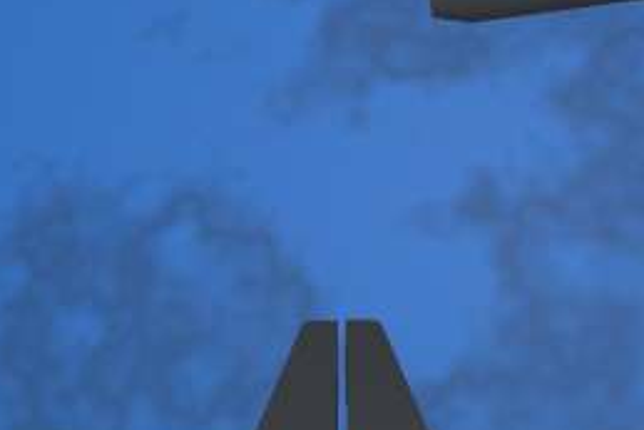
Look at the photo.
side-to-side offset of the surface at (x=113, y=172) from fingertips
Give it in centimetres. 4.2 cm left.
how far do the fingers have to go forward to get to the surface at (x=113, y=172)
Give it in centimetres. Approx. 5.1 cm.
